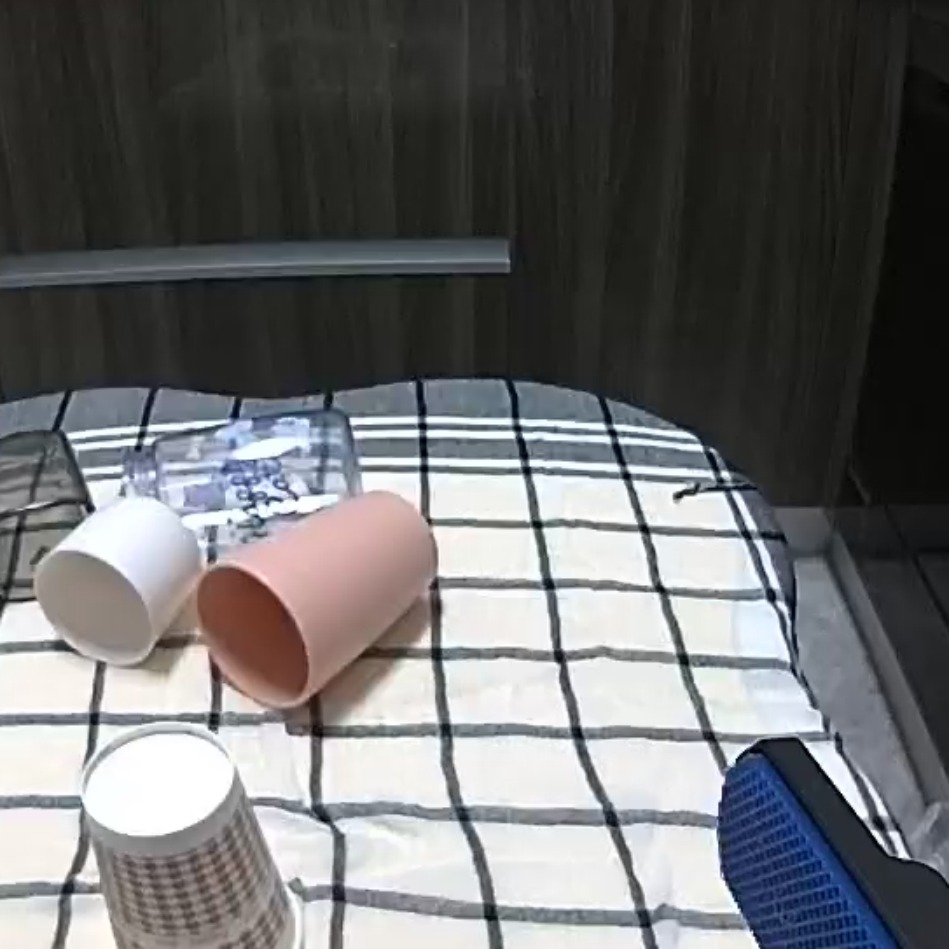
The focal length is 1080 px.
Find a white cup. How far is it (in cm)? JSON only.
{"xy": [119, 582], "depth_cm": 49.0}
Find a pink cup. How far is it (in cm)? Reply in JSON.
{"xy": [311, 596], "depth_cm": 46.0}
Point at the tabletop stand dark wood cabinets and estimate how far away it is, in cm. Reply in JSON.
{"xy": [242, 116], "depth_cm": 103.9}
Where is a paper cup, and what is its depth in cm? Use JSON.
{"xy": [193, 876], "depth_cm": 31.7}
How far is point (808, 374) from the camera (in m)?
1.11
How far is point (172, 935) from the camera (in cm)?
33.0
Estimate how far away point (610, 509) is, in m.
0.60
